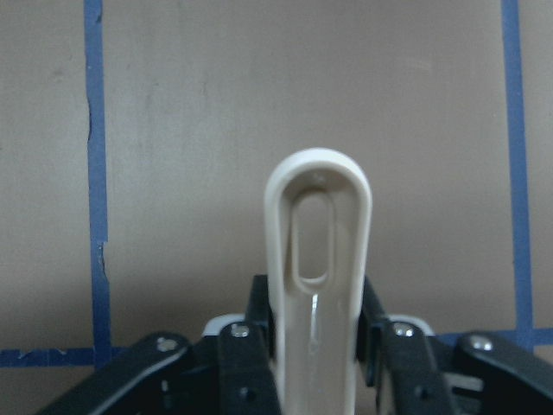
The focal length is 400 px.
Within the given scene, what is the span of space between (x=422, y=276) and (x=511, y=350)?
0.119m

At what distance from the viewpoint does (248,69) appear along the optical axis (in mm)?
225

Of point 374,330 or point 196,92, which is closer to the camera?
point 374,330

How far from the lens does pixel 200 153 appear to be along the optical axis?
222 millimetres

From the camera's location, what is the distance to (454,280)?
217 millimetres

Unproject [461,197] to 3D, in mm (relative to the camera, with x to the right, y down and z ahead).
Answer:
(100, -5, 221)

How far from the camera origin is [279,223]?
0.432ft

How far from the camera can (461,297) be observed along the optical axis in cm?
21.6

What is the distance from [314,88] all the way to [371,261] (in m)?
0.101

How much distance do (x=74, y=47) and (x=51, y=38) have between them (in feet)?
0.048

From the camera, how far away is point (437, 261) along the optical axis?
0.218m

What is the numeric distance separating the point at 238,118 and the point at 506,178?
0.503ft

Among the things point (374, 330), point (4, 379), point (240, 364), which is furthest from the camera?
point (4, 379)

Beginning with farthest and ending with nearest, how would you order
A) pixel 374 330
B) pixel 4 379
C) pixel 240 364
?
pixel 4 379 > pixel 374 330 > pixel 240 364

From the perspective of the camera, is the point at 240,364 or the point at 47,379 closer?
the point at 240,364

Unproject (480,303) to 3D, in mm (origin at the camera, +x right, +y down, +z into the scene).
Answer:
(108, 52, 216)

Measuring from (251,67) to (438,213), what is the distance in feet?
0.434

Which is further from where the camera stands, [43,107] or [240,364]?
[43,107]

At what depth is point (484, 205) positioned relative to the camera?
0.723 feet

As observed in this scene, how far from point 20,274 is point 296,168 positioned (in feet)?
0.593

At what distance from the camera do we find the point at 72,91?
0.224 metres

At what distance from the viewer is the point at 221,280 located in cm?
21.7

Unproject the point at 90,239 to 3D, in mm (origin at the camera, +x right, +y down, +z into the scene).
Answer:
(-104, 18, 219)
